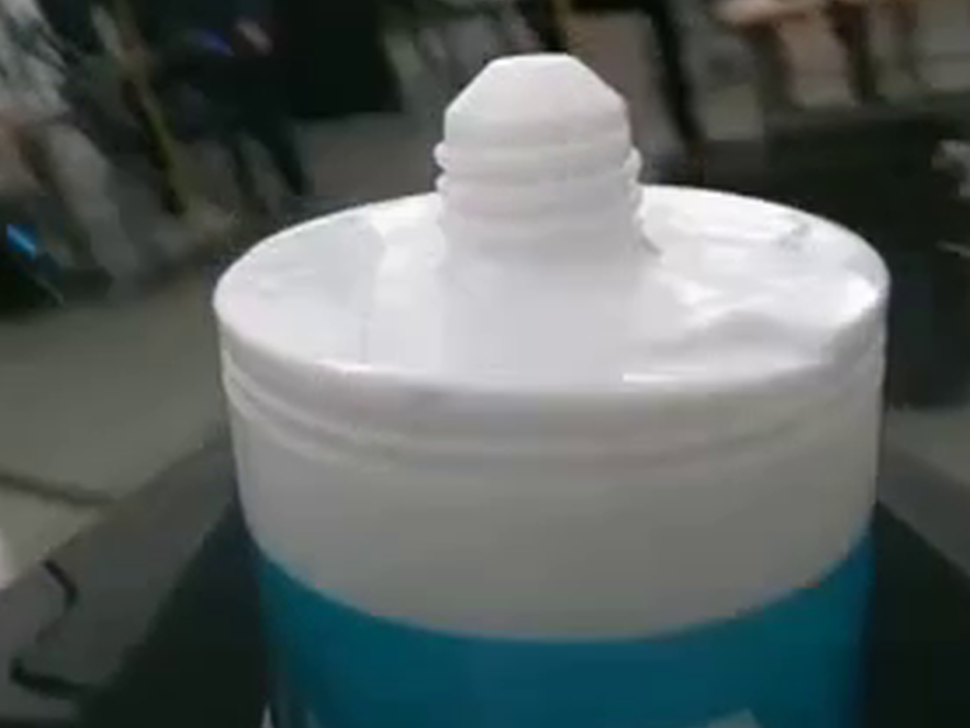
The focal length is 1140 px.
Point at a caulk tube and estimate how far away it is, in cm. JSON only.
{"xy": [555, 355], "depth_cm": 6.8}
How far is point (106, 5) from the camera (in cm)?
458.4
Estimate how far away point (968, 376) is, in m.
2.366
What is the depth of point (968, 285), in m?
2.198
